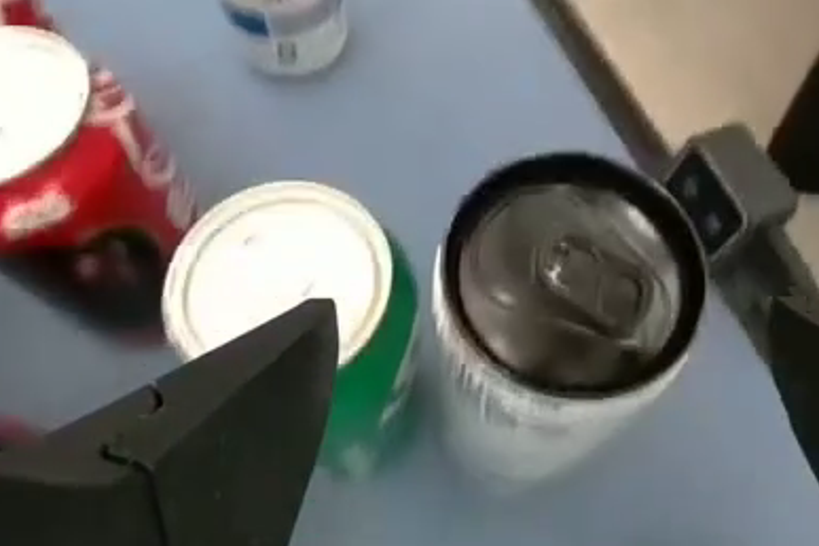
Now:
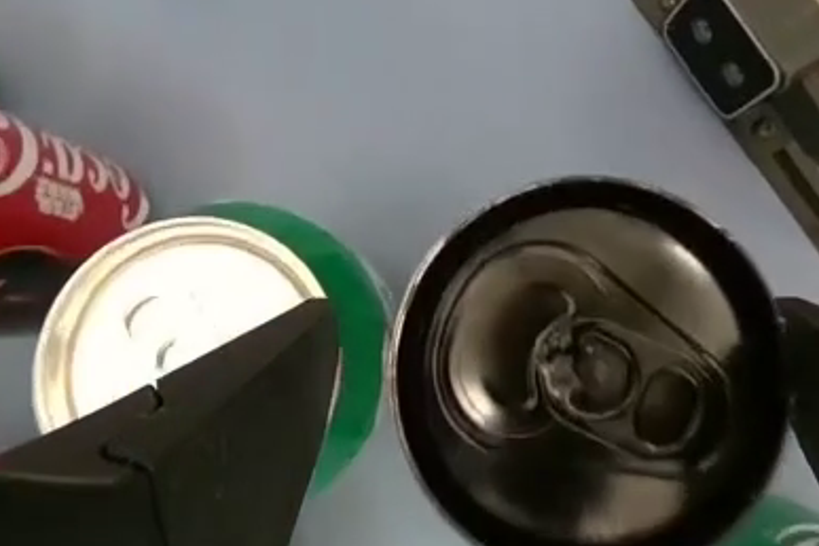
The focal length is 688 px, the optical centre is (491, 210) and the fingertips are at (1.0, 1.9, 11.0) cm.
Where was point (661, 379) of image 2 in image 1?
[622, 280]
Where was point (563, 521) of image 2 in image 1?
[544, 365]
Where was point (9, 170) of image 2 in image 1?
[162, 168]
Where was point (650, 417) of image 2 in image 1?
[613, 301]
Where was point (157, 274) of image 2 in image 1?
[268, 222]
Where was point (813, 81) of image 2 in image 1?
[776, 233]
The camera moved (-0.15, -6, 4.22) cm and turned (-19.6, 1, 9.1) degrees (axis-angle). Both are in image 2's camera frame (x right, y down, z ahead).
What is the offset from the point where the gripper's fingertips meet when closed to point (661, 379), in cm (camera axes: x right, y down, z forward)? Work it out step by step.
Same point in image 1: (622, 280)
Lens distortion: small
Without the rotation = (622, 280) rotated by (19.6, -1, -9.1) degrees = (604, 21)
Disparity in y = 21 - 379 = -358 px
Pixels from centre = 21 - 210 = -189 px
Depth = (focal length × move down - pixels from centre × move ahead) / disparity = (688 × (-6) - (-189) × 4.22) / (-358) = (-4128 - (-797.58)) / (-358) = -3330.42 / (-358) = 9.3 cm
Right of the camera = (x - centre x) × depth / focal length = (661 - 491) × 9.3 / 688 = 2.3 cm
Down from the camera = (y - centre y) × depth / focal length = (379 - 210) × 9.3 / 688 = 2.3 cm
Offset = (right, down, depth) - fingertips = (2.3, 2.3, 9.3) - (1.0, 1.9, 11.0) = (1.3, 0.4, -1.7) cm
Between the fingers? yes
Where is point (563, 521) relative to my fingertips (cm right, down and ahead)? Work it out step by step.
Same point in image 1: (544, 365)
Lens distortion: small
Without the rotation = (544, 365) rotated by (19.6, -1, -9.1) degrees = (536, 118)
Disparity in y = 118 - 521 = -403 px
Pixels from centre = 118 - 210 = -92 px
Depth = (focal length × move down - pixels from centre × move ahead) / disparity = (688 × (-6) - (-92) × 4.22) / (-403) = (-4128 - (-388.24)) / (-403) = -3739.76 / (-403) = 9.3 cm
Right of the camera = (x - centre x) × depth / focal length = (563 - 491) × 9.3 / 688 = 1.0 cm
Down from the camera = (y - centre y) × depth / focal length = (521 - 210) × 9.3 / 688 = 4.2 cm
Offset = (right, down, depth) - fingertips = (1.0, 4.2, 9.3) - (1.0, 1.9, 11.0) = (0.0, 2.3, -1.7) cm
Between the fingers? maybe
